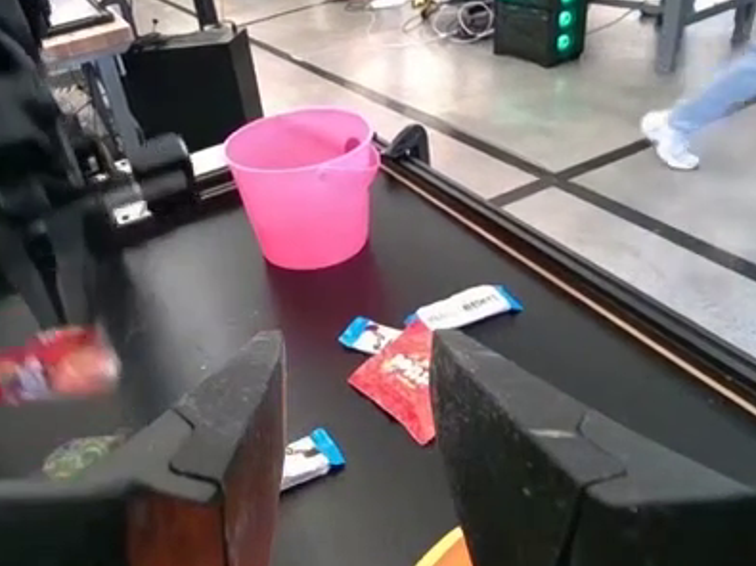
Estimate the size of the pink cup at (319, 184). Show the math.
Real size ≈ 13.3 cm
Endpoints: (245, 209), (380, 164)
Size in the image = √((380 − 245)² + (209 − 164)²) = 142 px
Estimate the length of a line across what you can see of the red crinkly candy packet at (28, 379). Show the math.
Real size ≈ 2.5 cm
Endpoints: (25, 345), (31, 400)
Size in the image = √((31 − 25)² + (400 − 345)²) = 55 px
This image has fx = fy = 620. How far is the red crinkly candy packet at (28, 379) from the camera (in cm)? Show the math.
Depth = focal length × real size ÷ size in the image = 620 × 2.5 ÷ 55 = 28.2 cm
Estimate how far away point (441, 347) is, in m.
0.099
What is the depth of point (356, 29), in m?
4.631
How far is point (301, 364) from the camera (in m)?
0.504
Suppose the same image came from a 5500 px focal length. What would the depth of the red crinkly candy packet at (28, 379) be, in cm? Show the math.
Depth = focal length × real size ÷ size in the image = 5500 × 2.5 ÷ 55 = 250.0 cm
